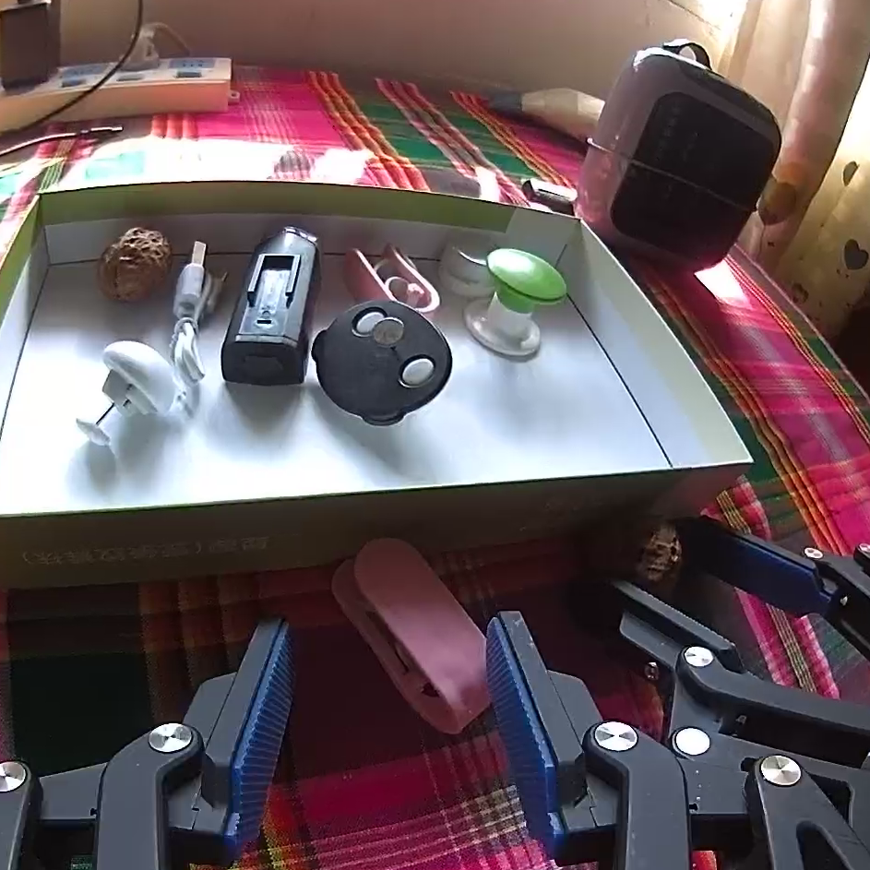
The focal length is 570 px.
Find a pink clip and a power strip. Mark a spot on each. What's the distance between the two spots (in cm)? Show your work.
Pink clip: at (398, 603), depth: about 12.6 cm
Power strip: at (187, 83), depth: about 29.4 cm
Offset across the image: about 32.4 cm
Depth offset = 29.4 - 12.6 = 16.8 cm
Total distance = sqrt(offset across the image^2 + depth offset^2) = sqrt(32.4^2 + 16.8^2) = 36.5 cm
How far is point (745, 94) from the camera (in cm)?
22.6
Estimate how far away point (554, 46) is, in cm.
46.2
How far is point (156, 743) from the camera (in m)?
0.076
